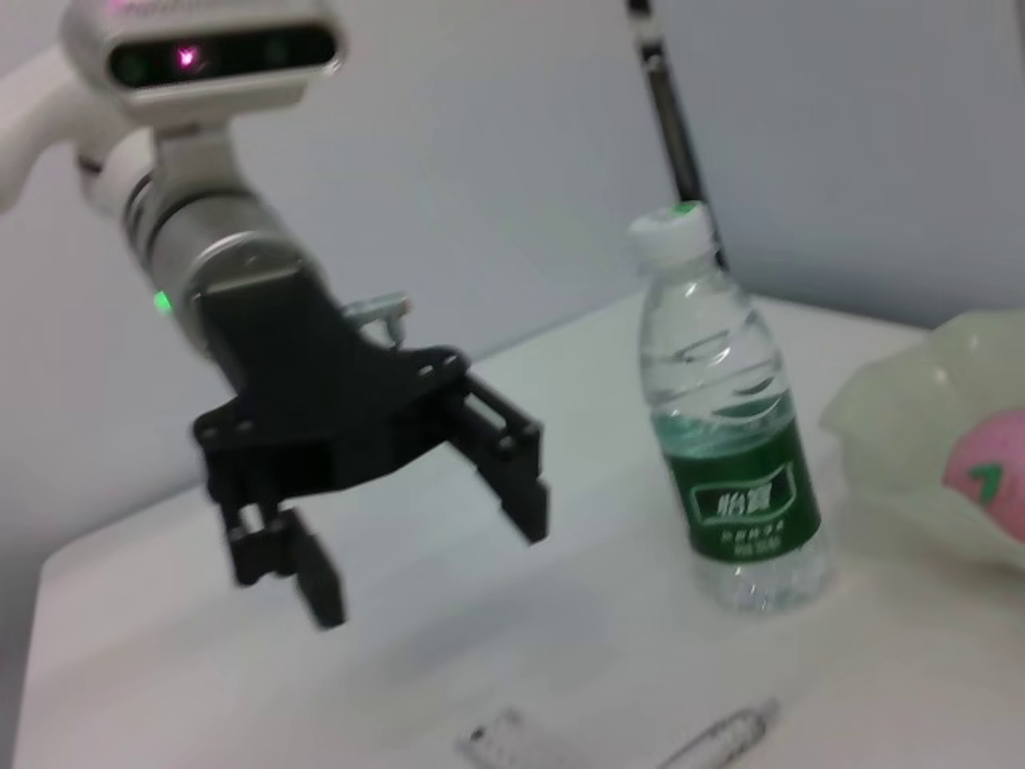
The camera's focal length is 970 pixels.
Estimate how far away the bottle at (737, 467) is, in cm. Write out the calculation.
True span ≈ 17.9 cm
Endpoints: (669, 210), (775, 611)
Apparent span = √((775 − 669)² + (611 − 210)²) = 415 px
Distance = focal length × true span / apparent span = 970 × 17.9 / 415 = 41.8 cm
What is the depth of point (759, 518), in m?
0.403
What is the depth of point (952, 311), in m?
0.658
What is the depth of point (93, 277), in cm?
75.5
